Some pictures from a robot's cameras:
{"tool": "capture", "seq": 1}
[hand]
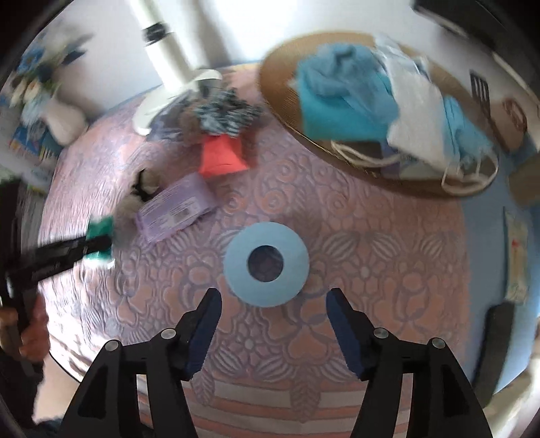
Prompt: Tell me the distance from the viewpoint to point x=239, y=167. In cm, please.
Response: Somewhere near 19.3cm.

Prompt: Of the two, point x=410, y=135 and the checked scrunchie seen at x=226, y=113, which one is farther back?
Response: The farther one is the checked scrunchie seen at x=226, y=113.

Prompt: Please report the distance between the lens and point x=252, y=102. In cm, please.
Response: Depth: 22.4cm.

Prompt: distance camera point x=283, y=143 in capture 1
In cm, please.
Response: 20.3cm from the camera.

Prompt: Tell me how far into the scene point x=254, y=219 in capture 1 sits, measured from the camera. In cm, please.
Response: Point x=254, y=219 in capture 1 sits about 18.8cm away.

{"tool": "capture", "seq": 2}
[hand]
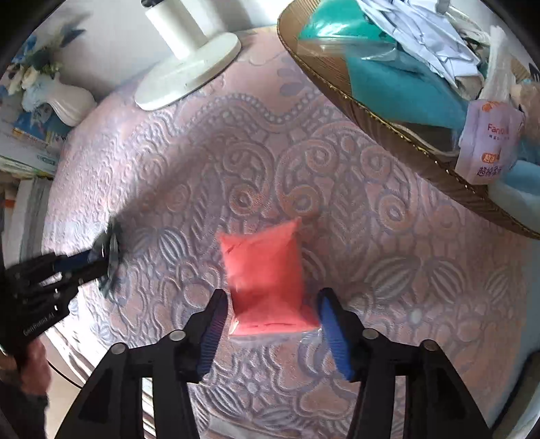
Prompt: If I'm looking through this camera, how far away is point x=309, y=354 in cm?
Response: About 11.3cm from the camera.

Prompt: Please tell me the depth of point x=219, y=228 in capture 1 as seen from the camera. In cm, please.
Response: Around 19.1cm.

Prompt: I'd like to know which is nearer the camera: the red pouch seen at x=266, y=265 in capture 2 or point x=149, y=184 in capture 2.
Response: The red pouch seen at x=266, y=265 in capture 2 is closer.

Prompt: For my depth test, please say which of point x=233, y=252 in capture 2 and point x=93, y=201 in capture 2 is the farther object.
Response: That's point x=93, y=201 in capture 2.

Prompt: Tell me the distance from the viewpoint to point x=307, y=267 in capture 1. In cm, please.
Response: Estimated at 15.6cm.

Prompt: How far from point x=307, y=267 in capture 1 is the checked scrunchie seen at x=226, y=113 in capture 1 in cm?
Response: approx 15.6cm

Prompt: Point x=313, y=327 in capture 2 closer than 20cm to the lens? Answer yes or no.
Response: Yes.

